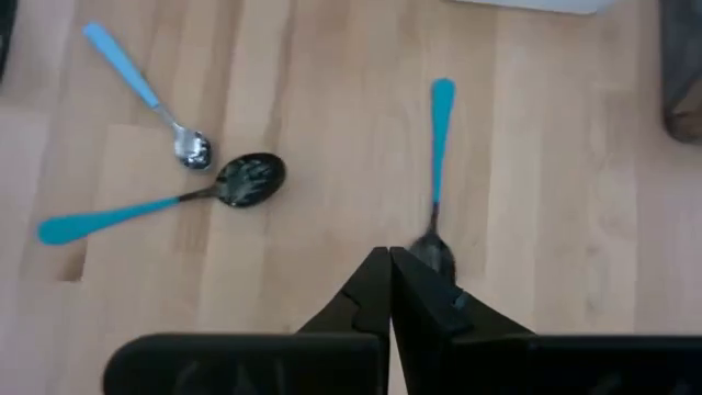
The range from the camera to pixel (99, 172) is 29 centimeters.
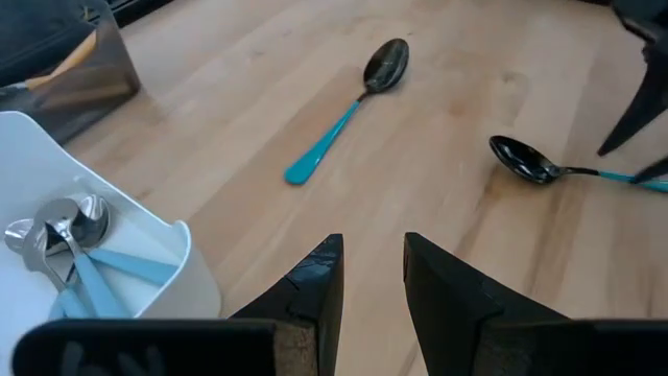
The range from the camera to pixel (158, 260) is 24 centimeters.
